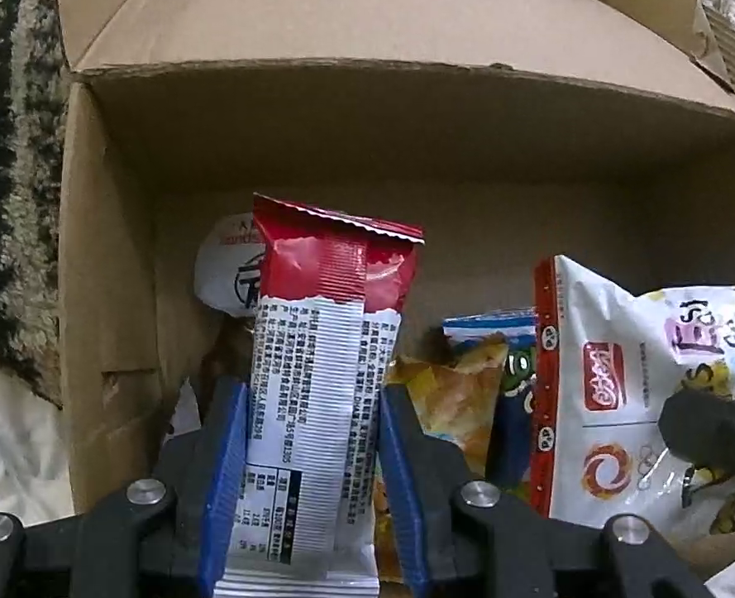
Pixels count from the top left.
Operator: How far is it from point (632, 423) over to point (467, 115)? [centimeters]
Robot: 11.6 centimeters
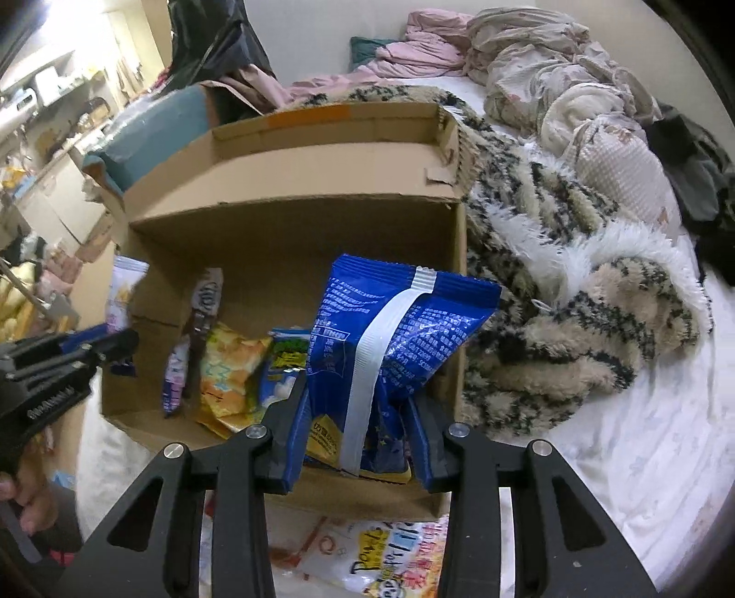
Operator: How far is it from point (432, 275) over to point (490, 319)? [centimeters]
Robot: 13.7 centimeters
